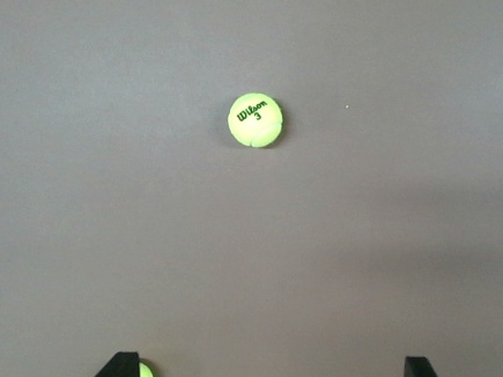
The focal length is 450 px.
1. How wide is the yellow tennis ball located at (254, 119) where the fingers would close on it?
Around 6.5cm across.
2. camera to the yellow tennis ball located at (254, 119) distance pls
Roughly 55.2cm from the viewpoint.
